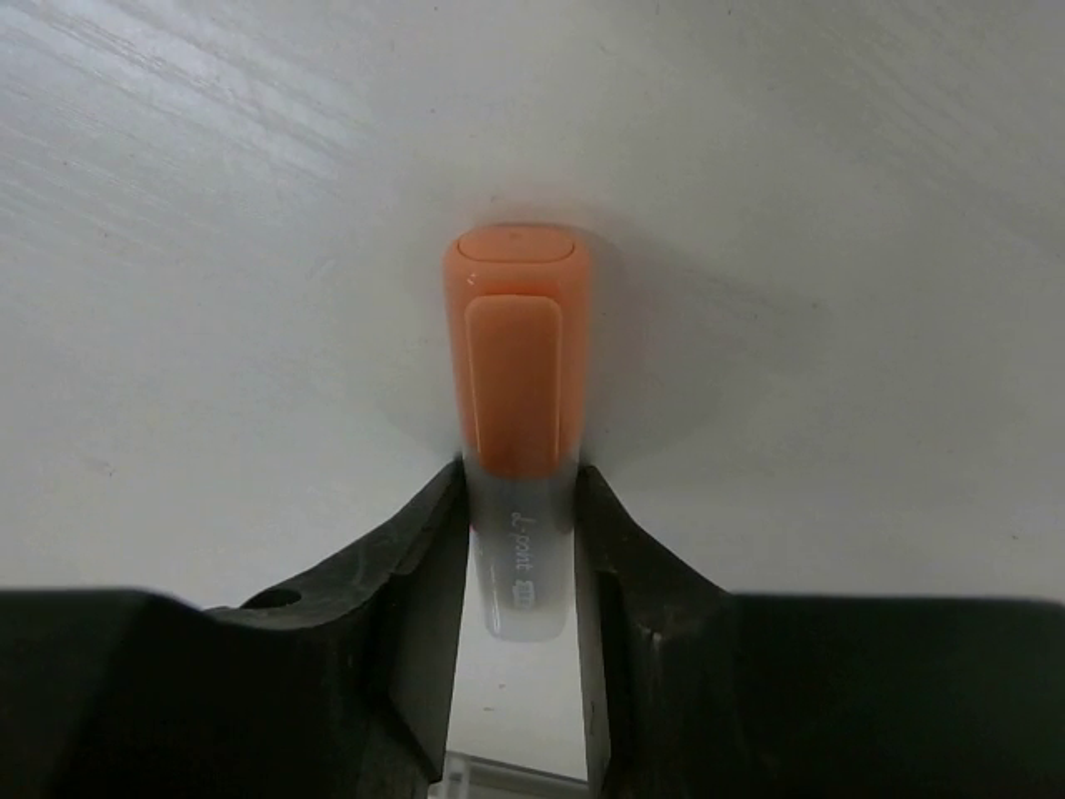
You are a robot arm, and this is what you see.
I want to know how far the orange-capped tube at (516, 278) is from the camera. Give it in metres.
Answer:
0.096 m
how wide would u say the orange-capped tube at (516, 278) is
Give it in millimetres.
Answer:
21 mm
